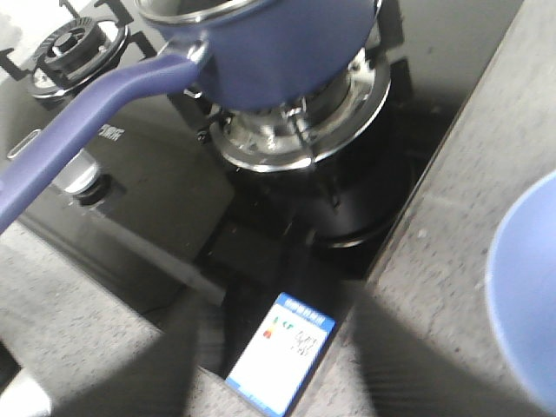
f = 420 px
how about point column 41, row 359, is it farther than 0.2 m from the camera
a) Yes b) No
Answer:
a
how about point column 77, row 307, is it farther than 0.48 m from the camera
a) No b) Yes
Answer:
a
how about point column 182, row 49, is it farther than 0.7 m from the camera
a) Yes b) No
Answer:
b
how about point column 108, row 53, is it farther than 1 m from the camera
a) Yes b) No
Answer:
b
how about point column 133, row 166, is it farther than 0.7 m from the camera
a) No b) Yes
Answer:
a
